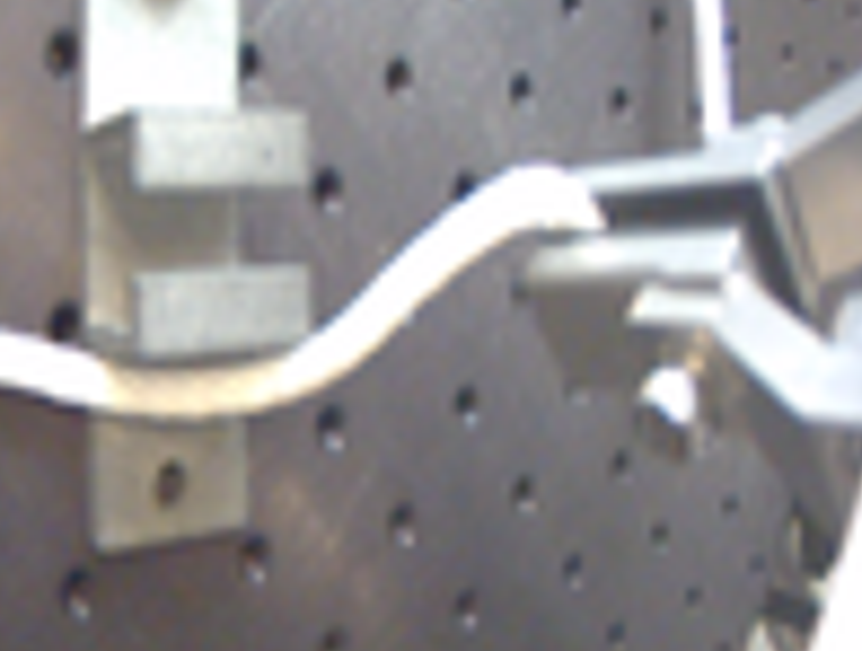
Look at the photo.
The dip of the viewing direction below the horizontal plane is 52 degrees.
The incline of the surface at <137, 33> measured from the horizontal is 2 degrees.
